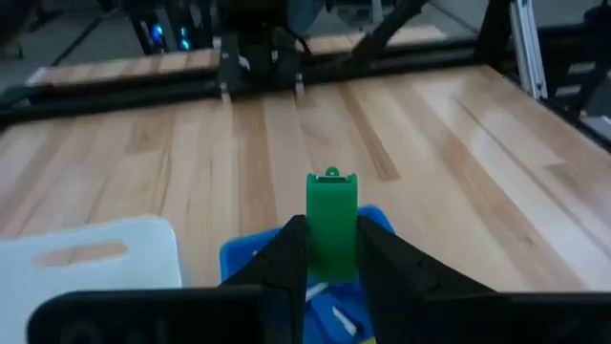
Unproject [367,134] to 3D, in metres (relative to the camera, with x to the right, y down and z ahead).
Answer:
(0.072, -0.050, 0.375)

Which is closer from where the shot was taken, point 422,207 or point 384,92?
point 422,207

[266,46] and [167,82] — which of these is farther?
[167,82]

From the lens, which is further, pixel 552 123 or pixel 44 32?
pixel 44 32

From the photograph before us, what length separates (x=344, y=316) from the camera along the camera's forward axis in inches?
8.06

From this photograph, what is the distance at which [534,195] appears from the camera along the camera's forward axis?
29.4 cm

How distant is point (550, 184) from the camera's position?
303 millimetres

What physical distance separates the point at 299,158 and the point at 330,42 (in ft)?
1.051

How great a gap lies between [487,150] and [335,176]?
0.997 ft

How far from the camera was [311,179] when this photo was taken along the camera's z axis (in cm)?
11.2

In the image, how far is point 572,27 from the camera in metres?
0.530

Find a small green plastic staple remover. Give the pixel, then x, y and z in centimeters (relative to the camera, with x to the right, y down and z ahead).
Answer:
(330, 222), at (0.8, 1.6, 10.7)

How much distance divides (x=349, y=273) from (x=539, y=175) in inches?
12.00

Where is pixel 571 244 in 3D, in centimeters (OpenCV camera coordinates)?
(22.0, 5.7, 25.5)

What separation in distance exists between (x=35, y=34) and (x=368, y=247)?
4.056 metres

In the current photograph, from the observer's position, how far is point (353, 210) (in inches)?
4.20

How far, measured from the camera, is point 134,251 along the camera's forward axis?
203 mm

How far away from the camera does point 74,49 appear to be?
2.575 m
